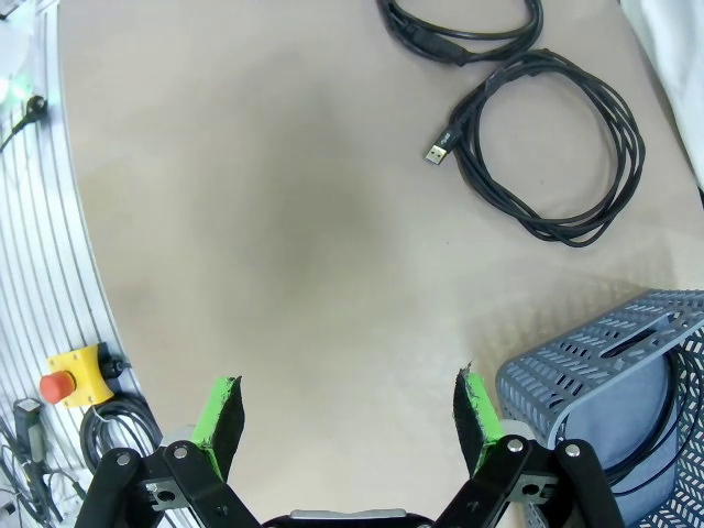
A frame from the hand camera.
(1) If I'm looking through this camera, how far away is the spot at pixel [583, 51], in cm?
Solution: 29.7 cm.
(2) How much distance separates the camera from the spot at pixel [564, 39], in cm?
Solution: 29.7 cm.
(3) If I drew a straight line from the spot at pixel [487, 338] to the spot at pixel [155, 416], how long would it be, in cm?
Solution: 30.2 cm.
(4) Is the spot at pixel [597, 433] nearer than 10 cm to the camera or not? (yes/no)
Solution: No.
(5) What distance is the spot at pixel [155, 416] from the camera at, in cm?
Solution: 31.7 cm.
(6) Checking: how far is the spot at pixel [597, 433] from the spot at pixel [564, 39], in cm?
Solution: 38.4 cm.
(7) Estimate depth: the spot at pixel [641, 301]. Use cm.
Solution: 28.9 cm.
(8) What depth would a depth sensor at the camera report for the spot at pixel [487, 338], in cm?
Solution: 31.1 cm.
